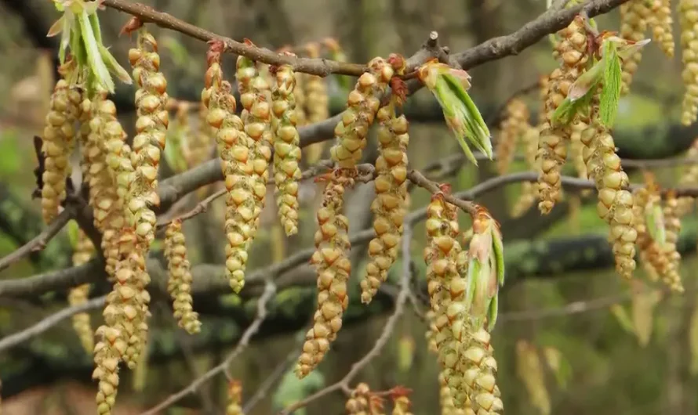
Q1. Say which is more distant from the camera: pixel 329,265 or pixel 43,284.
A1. pixel 43,284

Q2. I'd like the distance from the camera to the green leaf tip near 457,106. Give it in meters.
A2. 0.269 metres

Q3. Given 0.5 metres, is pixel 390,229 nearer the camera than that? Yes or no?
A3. yes

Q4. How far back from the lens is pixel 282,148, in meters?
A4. 0.272 metres

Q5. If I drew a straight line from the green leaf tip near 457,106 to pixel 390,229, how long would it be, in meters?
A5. 0.034 metres

